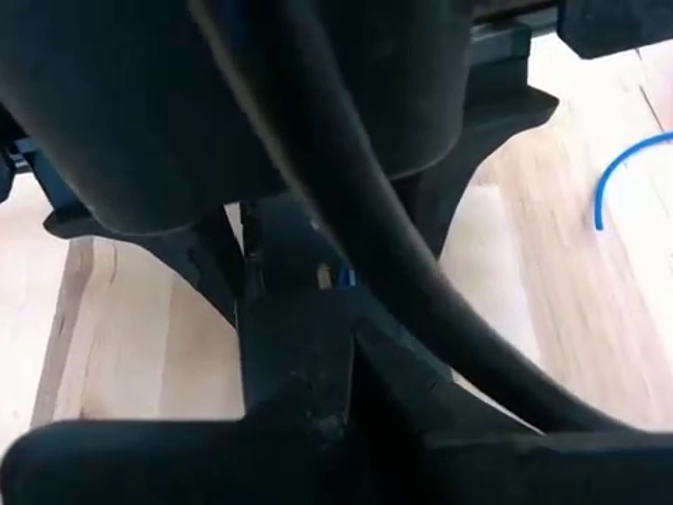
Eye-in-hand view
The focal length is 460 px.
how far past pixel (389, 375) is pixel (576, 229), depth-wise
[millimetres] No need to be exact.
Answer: 103
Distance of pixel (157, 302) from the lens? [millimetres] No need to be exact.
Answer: 162
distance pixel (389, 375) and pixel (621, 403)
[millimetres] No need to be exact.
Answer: 116
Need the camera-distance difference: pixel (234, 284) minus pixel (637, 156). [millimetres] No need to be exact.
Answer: -54
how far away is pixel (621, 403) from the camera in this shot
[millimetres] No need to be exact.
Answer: 151
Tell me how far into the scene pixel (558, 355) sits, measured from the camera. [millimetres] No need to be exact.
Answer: 158
